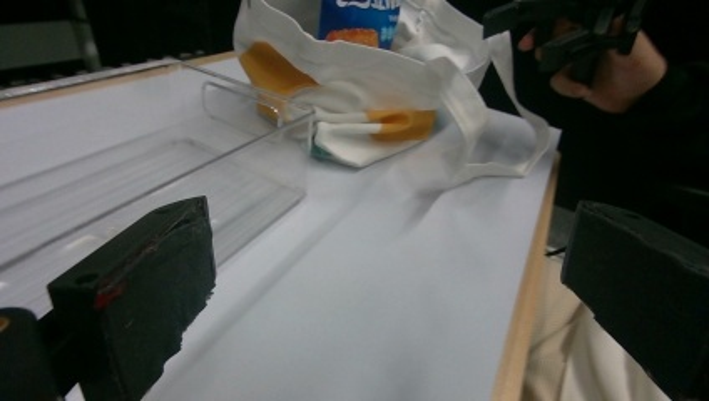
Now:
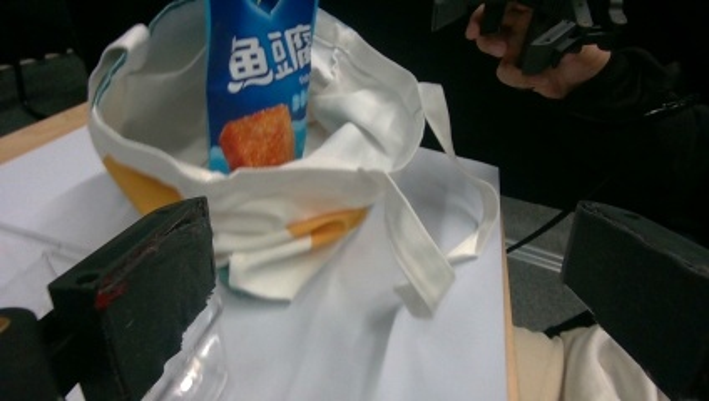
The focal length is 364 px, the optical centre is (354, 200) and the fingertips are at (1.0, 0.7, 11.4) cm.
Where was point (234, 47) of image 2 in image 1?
out of view
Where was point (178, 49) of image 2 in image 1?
out of view
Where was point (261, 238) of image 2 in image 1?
[343, 114]
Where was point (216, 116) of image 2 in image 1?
[325, 21]
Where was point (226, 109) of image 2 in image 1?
[333, 19]
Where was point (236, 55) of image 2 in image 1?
out of view
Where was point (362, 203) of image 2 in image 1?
[425, 105]
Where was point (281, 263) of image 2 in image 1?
[356, 139]
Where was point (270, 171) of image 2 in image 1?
[361, 47]
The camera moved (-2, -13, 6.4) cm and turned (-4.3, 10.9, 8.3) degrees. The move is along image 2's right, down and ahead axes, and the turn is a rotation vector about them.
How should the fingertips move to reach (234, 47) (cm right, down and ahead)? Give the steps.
In image 1: out of view, so can't triangulate
Estimated depth ≈ 26.2 cm
Right of the camera = (x − centre x) × depth / focal length = (234 − 354) × 26.2 / 364 = -8.6 cm
Down from the camera = (y − centre y) × depth / focal length = (47 − 200) × 26.2 / 364 = -11.0 cm
Offset = (right, down, depth) − fingertips = (-8.6, -11.0, 26.2) − (1.0, 0.7, 11.4) = (-9.6, -11.7, 14.8) cm
Would closing now pinch that exact spot? no
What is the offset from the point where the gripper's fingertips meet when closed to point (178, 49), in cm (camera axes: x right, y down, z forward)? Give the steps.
In image 1: out of view, so can't triangulate
Estimated depth ≈ 27.1 cm
Right of the camera ≈ -13.3 cm
Down from the camera ≈ -11.4 cm
Offset = (right, down, depth) − fingertips = (-13.3, -11.4, 27.1) − (1.0, 0.7, 11.4) = (-14.3, -12.1, 15.7) cm
Would closing now pinch that exact spot? no
